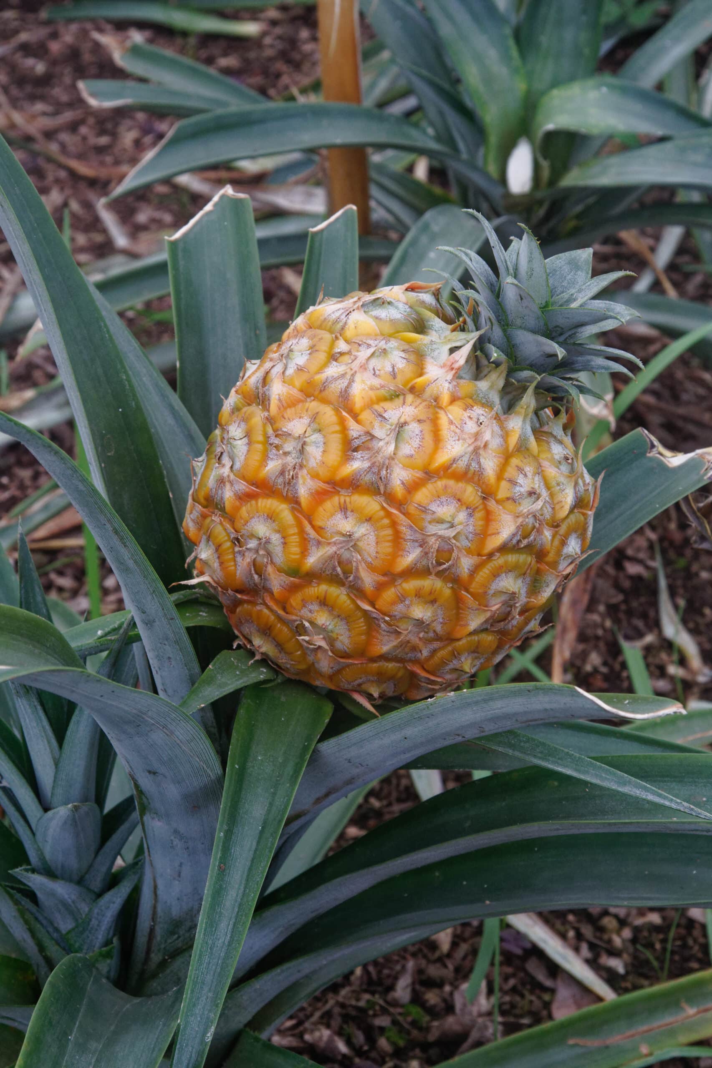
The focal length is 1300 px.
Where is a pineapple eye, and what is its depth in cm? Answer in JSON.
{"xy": [450, 513], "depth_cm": 46.7}
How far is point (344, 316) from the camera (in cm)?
49.7
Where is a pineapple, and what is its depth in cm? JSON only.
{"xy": [406, 477], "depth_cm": 46.6}
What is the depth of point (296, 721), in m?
0.477
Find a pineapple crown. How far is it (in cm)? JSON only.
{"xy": [541, 312], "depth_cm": 48.6}
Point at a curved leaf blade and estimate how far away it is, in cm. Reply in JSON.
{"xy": [440, 731], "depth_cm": 44.1}
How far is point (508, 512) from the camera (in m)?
0.472
